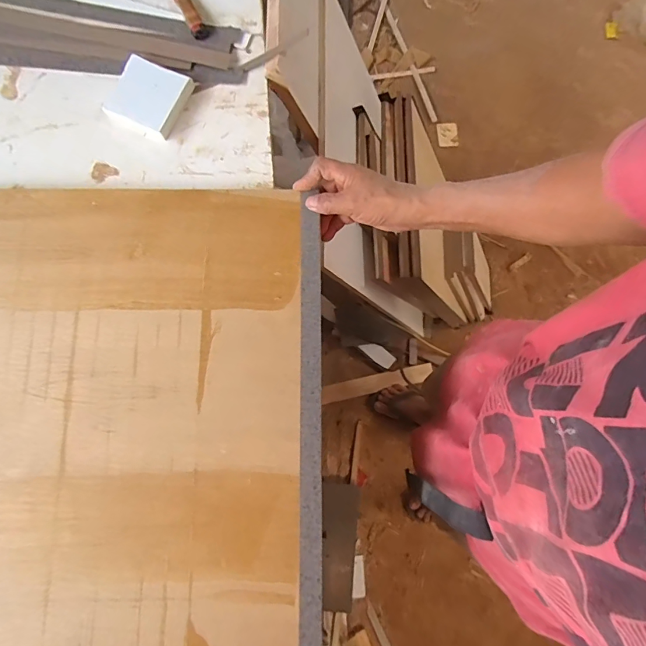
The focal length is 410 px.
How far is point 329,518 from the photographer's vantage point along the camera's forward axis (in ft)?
3.690

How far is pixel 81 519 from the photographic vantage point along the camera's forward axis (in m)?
0.414

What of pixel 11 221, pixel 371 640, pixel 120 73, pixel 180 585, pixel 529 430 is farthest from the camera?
pixel 371 640

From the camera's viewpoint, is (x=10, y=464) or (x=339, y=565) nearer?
(x=10, y=464)

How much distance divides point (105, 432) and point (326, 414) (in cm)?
81.1

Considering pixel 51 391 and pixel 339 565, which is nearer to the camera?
pixel 51 391

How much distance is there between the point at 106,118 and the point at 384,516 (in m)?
1.119

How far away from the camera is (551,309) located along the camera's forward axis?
1.342 m

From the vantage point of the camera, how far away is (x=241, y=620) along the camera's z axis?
40.1cm

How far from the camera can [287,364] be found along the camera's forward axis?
44.4 cm

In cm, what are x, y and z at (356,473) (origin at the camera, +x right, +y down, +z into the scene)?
(9.6, 42.9, 117.7)

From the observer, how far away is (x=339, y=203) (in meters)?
0.446

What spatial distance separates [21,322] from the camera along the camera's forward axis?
17.65 inches

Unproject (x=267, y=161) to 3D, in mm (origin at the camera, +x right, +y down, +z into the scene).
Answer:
(-67, -195, 497)

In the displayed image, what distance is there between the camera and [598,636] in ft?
0.755

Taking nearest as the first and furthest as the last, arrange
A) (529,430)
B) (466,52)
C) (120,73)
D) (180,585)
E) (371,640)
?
(529,430), (180,585), (120,73), (371,640), (466,52)

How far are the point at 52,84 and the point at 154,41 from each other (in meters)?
0.137

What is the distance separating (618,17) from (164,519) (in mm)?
1975

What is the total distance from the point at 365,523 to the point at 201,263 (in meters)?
0.956

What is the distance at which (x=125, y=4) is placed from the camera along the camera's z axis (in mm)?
529

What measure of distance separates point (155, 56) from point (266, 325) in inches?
14.51

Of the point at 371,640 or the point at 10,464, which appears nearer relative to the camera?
the point at 10,464

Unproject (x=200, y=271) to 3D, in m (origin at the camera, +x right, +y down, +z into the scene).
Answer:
(-0.138, -0.058, 0.464)
